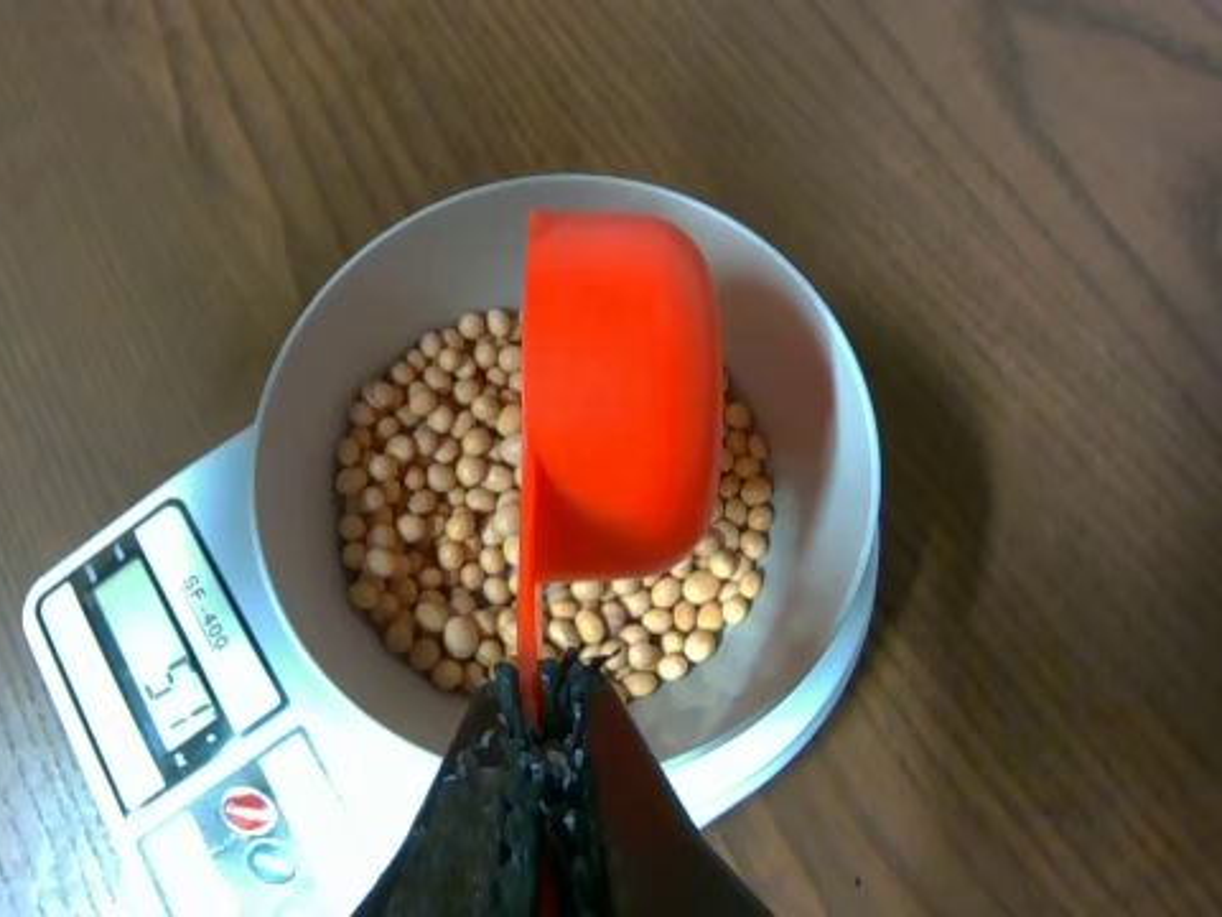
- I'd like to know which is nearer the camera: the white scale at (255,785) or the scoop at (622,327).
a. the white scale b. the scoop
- b.
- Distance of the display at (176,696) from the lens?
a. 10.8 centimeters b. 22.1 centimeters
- b.
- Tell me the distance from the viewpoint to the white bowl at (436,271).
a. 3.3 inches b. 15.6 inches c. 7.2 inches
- c.
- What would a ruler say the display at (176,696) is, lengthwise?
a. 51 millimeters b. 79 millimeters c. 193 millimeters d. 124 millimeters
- a.
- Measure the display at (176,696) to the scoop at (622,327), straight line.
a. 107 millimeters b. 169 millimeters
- b.
